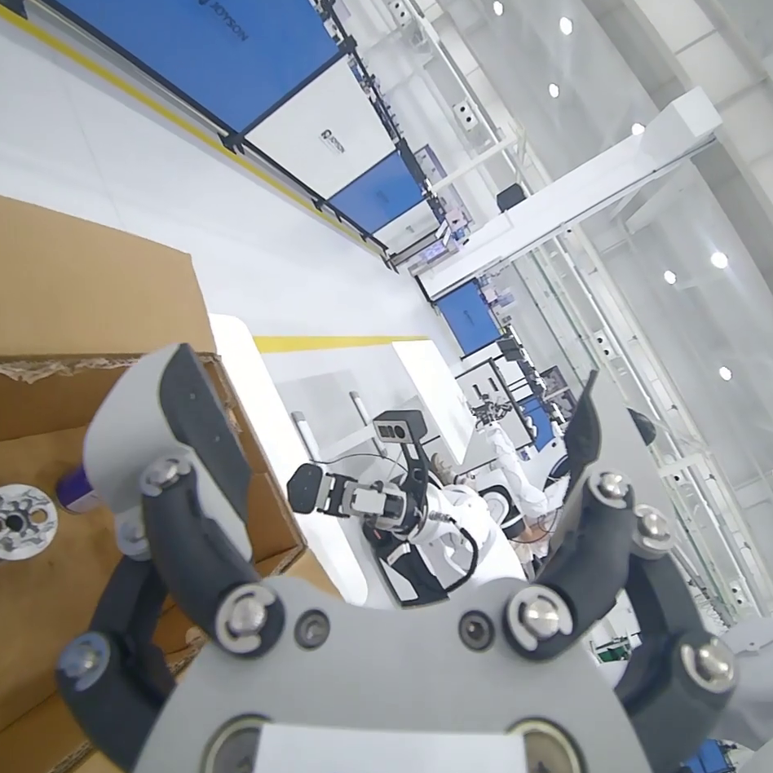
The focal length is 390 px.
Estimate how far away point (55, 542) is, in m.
0.337
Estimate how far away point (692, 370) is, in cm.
597.4
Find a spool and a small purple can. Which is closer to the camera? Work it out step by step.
Spool: pixel (14, 521), depth ≈ 28.9 cm
Small purple can: pixel (76, 494), depth ≈ 34.6 cm
Depths: 28.9 < 34.6
Closer: spool
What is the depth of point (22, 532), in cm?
29.1
